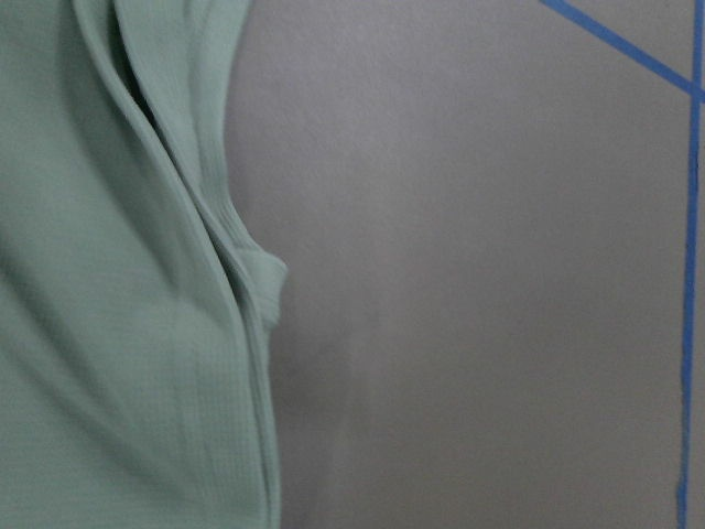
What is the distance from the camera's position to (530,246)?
0.889ft

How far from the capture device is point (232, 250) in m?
0.20

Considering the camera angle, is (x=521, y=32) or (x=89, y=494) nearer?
(x=89, y=494)

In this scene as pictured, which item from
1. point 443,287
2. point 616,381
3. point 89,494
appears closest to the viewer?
point 89,494

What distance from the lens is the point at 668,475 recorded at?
0.28 meters

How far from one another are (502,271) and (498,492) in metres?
0.11

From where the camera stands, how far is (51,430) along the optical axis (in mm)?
175

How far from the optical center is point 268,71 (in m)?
0.23

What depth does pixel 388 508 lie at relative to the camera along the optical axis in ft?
0.71

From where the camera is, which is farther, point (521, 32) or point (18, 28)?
point (521, 32)

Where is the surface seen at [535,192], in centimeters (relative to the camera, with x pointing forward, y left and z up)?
(27.8, -9.9, 3.8)

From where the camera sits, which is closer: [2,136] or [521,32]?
[2,136]

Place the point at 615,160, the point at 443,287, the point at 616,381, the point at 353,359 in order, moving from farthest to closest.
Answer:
1. the point at 615,160
2. the point at 616,381
3. the point at 443,287
4. the point at 353,359

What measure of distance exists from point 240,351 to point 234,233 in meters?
0.05

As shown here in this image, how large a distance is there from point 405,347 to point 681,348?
0.18m

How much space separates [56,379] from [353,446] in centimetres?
11.7

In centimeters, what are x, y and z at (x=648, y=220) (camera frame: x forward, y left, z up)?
(30.8, -17.8, 2.5)

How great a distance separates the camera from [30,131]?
0.18 m

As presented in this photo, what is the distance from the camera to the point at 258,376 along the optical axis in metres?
0.20

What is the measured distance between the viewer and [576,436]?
0.26 m

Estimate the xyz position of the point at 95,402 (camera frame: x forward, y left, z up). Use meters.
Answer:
(0.178, 0.091, -0.049)

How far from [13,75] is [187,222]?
8.0cm
